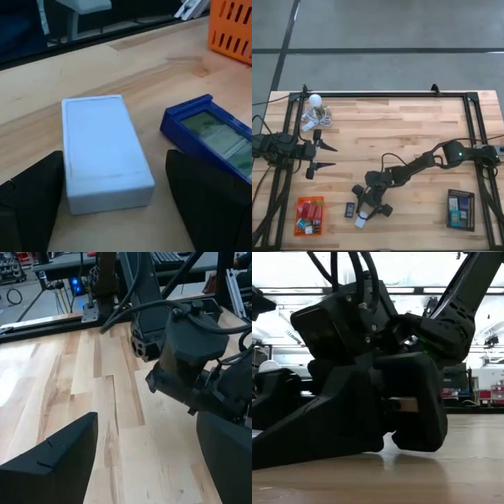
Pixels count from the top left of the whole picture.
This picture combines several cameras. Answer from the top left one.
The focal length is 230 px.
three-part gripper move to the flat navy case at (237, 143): 5.5 cm right, 1.0 cm up and 0.2 cm forward
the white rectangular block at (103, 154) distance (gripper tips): 1.6 cm
